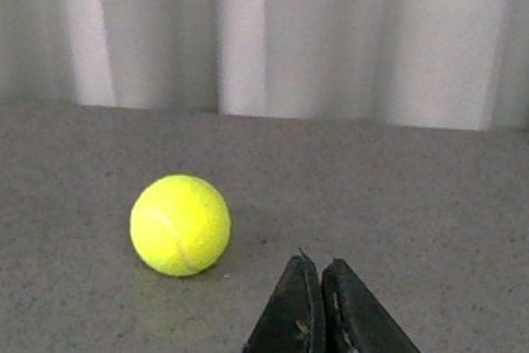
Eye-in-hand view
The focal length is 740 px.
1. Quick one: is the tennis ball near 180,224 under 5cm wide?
No.
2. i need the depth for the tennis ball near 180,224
Around 48cm.
